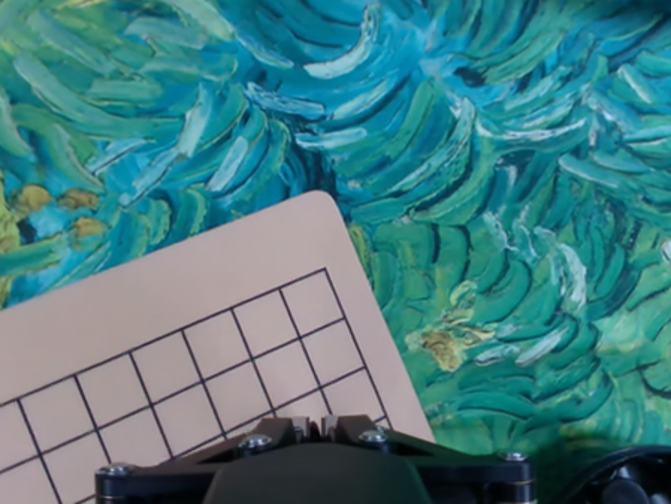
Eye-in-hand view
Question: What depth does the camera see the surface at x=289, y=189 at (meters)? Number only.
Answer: 0.301

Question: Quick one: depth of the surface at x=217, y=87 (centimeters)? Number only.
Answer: 29.7

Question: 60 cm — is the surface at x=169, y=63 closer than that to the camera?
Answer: Yes

